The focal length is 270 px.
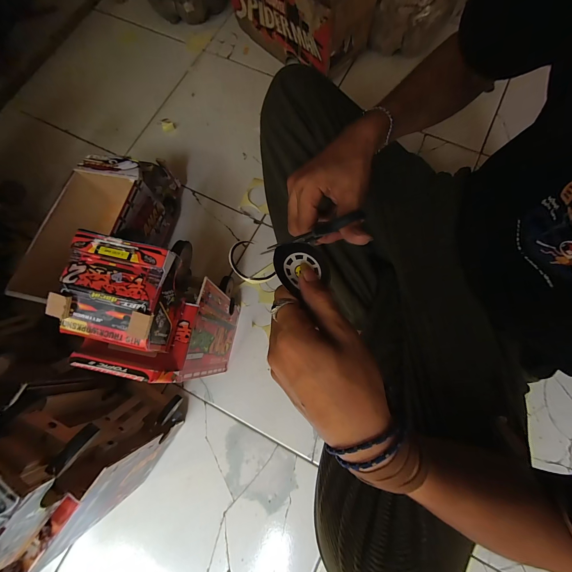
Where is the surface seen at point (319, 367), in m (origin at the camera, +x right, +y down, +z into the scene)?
(0.022, 0.054, 0.182)

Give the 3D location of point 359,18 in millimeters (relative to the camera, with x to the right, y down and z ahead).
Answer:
(172, -625, 641)

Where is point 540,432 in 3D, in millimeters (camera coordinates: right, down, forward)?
(480, 277, 518)

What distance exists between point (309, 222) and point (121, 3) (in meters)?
1.040

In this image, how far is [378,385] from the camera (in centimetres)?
18.4

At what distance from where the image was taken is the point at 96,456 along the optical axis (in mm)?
350

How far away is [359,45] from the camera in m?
0.703

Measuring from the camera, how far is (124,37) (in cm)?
76.6

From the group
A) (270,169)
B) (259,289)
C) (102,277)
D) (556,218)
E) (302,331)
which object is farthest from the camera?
(259,289)

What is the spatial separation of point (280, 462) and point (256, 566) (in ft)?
0.549

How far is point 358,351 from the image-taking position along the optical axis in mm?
190

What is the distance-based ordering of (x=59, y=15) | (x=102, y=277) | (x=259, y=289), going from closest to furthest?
(x=102, y=277) < (x=259, y=289) < (x=59, y=15)

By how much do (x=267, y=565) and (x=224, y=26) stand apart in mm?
1295

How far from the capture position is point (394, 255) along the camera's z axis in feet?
1.447

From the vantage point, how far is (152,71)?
73.5 cm

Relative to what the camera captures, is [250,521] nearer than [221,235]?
Yes

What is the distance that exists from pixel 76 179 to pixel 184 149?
278mm

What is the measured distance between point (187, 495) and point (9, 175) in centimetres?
83.1

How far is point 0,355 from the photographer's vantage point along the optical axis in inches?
12.08

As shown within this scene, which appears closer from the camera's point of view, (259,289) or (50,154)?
(259,289)

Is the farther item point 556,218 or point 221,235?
point 221,235

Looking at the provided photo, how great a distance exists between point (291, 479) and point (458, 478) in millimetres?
406

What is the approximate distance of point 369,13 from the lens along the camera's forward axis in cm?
64.8
